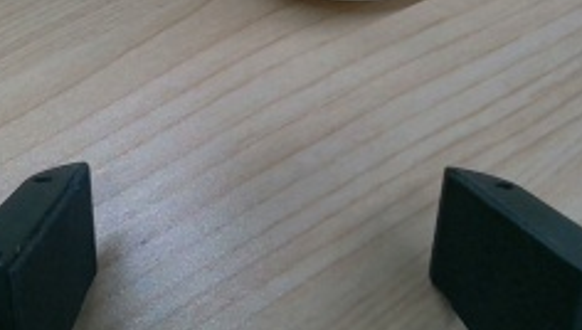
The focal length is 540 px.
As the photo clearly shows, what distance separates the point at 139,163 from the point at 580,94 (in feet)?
0.350

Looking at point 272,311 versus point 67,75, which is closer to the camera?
point 272,311

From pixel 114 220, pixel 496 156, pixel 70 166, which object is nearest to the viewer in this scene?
pixel 70 166

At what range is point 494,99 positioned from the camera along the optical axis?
0.136 m

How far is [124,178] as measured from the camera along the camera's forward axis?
0.365 feet

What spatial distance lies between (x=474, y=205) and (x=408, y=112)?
0.049 m

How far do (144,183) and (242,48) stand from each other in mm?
44

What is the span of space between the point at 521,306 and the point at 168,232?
0.208 feet

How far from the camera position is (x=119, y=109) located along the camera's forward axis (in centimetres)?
12.0

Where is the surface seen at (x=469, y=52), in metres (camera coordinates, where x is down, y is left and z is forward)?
(-0.028, -0.044, 0.143)

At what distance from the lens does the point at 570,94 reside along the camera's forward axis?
14.0 cm

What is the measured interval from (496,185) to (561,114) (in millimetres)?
60

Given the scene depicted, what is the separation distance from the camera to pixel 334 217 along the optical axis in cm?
11.4

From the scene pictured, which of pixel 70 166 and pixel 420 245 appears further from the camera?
pixel 420 245

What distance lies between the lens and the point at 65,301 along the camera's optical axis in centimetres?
7.4

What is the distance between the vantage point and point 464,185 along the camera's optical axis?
8.8 centimetres

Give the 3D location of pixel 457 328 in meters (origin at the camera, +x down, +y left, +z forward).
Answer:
(0.031, -0.031, 0.106)

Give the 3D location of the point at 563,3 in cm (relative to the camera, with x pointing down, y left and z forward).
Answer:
(-4.3, -7.2, 15.6)

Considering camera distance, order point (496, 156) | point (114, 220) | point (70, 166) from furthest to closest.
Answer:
point (496, 156) → point (114, 220) → point (70, 166)

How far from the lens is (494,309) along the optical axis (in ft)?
0.267

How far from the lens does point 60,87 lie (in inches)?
4.74

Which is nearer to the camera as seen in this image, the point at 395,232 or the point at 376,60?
the point at 395,232

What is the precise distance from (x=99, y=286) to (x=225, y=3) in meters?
0.081
